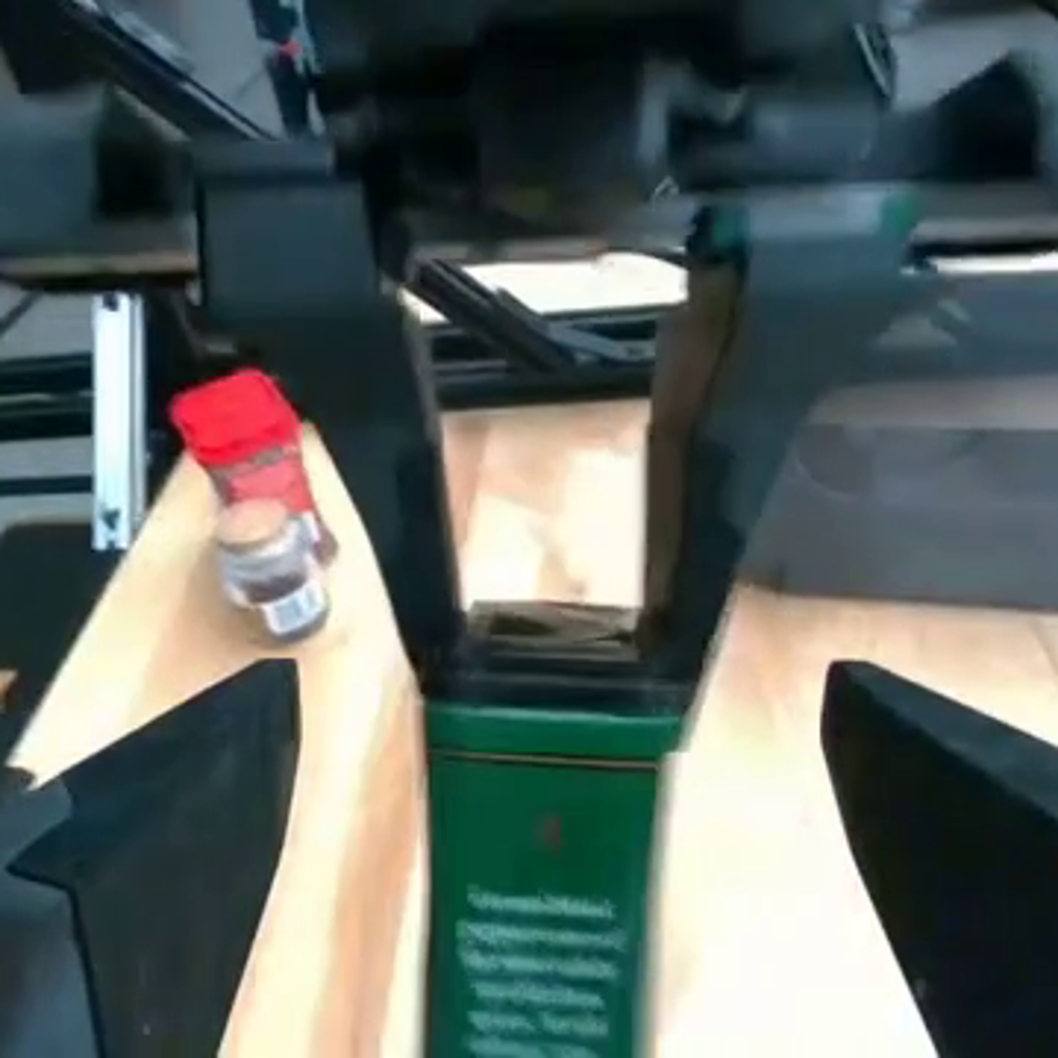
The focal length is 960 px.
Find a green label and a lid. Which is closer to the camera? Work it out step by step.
Green label: at (542, 821), depth ≈ 11.9 cm
Lid: at (236, 415), depth ≈ 42.6 cm
Depths: 11.9 < 42.6
Closer to the camera: green label
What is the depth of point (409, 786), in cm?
36.3
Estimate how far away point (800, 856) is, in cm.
31.7
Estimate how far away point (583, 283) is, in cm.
63.3
